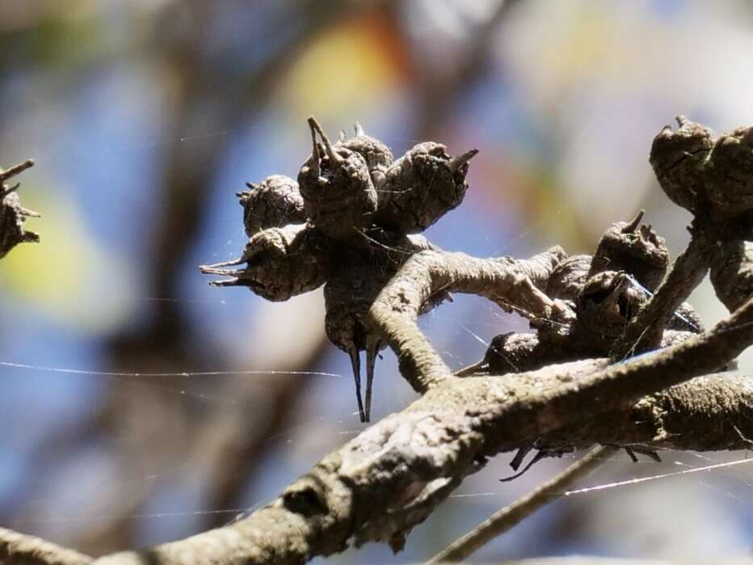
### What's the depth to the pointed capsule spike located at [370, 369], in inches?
It's 4.4 inches away.

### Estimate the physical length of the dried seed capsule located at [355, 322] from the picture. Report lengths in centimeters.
I'd put the dried seed capsule located at [355, 322] at 1.6 centimeters.

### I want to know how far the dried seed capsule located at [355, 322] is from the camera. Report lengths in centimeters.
It's roughly 11.5 centimeters from the lens.

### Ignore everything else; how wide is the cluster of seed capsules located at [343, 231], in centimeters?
Looks like 2.5 centimeters.

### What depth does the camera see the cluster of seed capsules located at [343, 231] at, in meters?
Roughly 0.118 meters.

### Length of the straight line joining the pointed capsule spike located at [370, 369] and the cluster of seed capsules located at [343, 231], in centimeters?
Around 1.6 centimeters.

